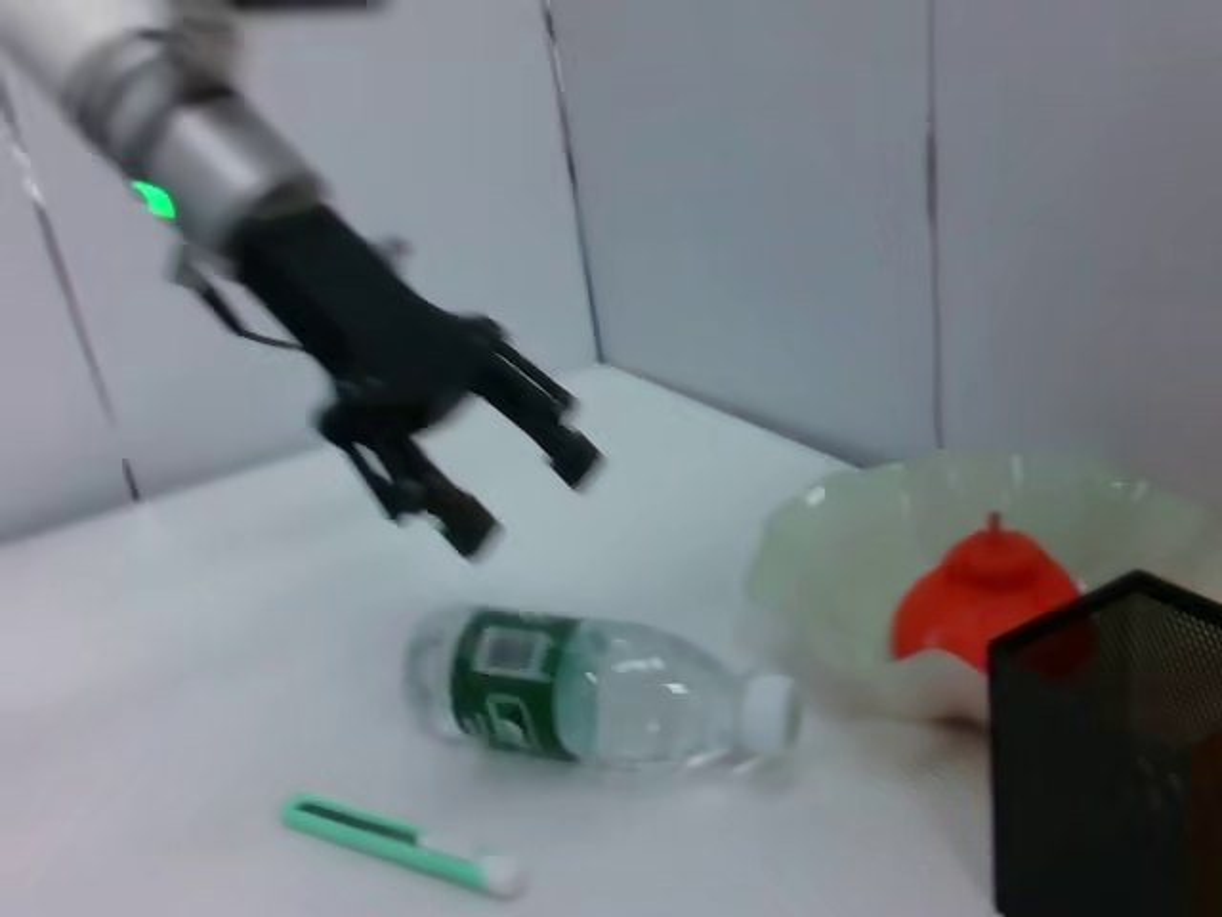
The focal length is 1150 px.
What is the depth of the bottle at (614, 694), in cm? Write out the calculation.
Actual size ~ 18.2 cm
Endpoints: (408, 674), (799, 713)
Size in the image = sqrt((799 - 408)**2 + (713 - 674)**2) = 393 px
Distance = focal length * actual size / size in the image = 1150 * 18.2 / 393 = 53.3 cm
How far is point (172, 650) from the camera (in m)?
0.67
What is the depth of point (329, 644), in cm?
64.8
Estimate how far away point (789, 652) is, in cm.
58.3
